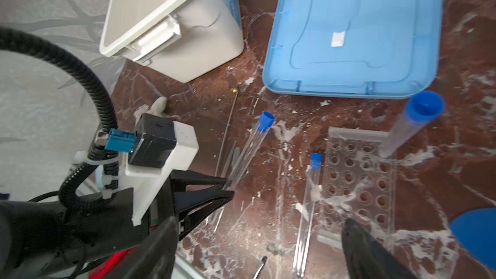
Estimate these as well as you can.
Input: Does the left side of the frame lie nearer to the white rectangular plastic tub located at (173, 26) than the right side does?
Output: Yes
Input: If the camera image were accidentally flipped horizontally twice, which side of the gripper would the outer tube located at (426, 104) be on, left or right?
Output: Right
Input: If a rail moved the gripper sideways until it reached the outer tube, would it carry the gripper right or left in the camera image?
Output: Right
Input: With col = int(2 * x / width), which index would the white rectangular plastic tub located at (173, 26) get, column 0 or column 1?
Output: Column 0
